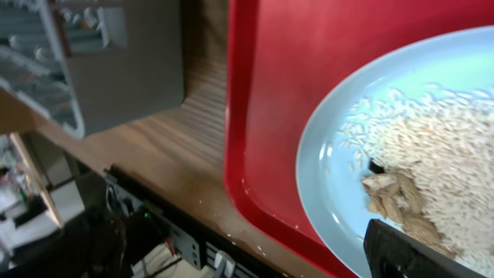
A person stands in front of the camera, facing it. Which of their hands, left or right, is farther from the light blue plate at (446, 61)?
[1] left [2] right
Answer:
[2] right
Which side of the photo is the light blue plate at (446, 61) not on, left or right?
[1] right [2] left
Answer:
[2] left
